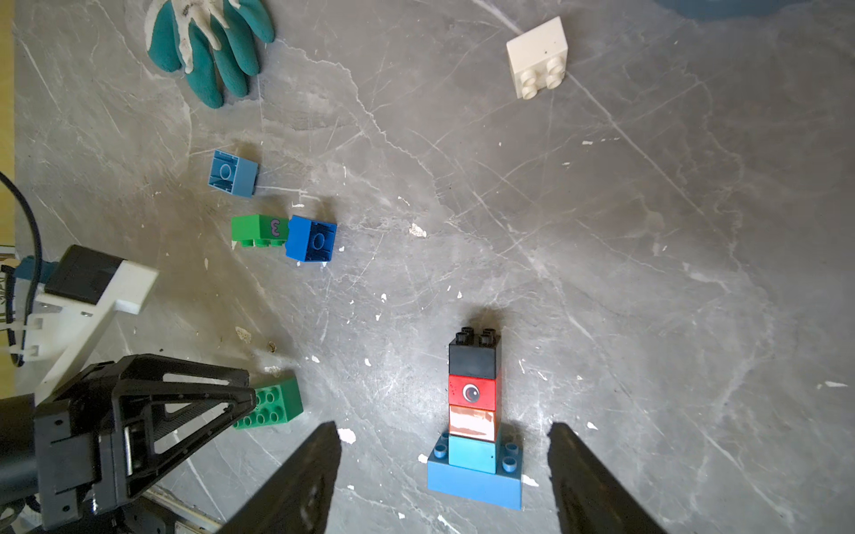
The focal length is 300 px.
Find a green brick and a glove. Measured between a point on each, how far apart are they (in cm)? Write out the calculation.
Green brick: pixel (277, 408), depth ~ 26.4 cm
Glove: pixel (185, 25), depth ~ 28.0 cm
Gap across the image ~ 33.9 cm
Depth gap = 28.0 - 26.4 = 1.6 cm
Total distance = sqrt(gap across the image**2 + depth gap**2) = sqrt(33.9**2 + 1.6**2) = 33.9 cm
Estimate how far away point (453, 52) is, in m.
0.230
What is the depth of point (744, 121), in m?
0.178
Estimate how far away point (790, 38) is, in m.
0.171
